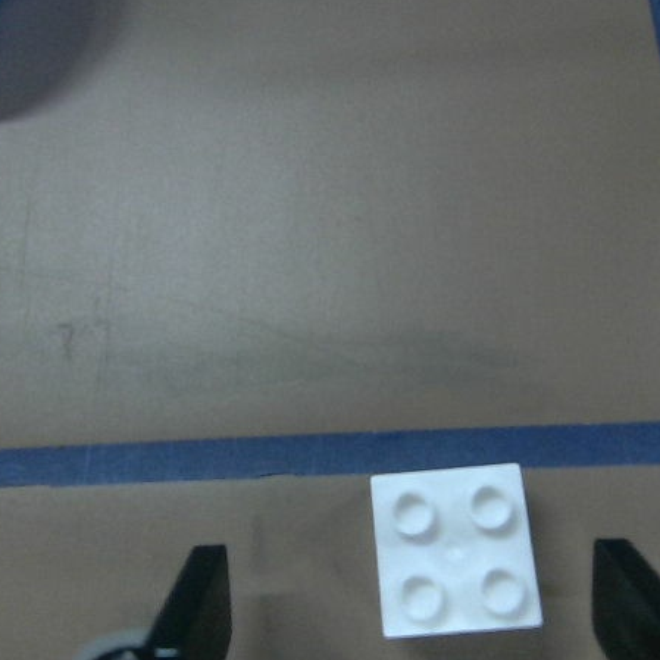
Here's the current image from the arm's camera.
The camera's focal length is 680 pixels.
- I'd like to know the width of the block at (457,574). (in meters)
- 0.032 m or so.
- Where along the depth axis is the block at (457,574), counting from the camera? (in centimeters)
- 13.9 cm or so.
